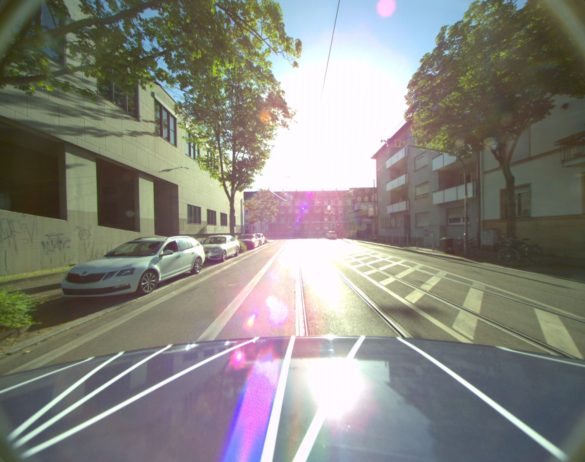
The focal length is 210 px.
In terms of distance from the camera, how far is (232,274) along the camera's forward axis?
8.50 m

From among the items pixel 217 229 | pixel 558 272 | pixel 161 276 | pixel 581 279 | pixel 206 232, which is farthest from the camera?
pixel 217 229

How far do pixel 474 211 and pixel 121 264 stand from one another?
18.9m

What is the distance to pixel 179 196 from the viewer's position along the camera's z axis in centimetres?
1630

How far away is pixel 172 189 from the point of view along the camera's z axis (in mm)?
16095

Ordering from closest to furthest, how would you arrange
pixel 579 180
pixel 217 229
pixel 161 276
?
pixel 161 276 < pixel 579 180 < pixel 217 229

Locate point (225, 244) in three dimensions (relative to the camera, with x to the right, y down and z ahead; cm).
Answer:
(-400, 63, 1204)

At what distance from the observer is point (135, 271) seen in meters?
5.12

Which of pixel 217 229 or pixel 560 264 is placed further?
pixel 217 229

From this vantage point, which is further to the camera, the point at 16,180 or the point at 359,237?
the point at 359,237

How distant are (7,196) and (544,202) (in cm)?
2826

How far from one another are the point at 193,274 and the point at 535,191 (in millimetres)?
16558

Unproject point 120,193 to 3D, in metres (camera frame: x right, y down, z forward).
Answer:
(-13.85, -3.22, 16.46)

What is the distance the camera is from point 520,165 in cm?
1097

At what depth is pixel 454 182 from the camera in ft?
56.4

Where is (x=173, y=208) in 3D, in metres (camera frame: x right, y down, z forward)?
(-9.42, -1.97, 16.10)

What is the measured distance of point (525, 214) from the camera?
437 inches

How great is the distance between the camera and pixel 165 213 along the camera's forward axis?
16.4m

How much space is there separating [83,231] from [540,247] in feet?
70.6

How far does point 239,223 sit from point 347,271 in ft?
89.7

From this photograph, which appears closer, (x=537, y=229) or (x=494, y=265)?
(x=494, y=265)

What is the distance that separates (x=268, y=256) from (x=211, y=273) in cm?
576

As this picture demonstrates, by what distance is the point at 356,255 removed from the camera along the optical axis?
13370 millimetres
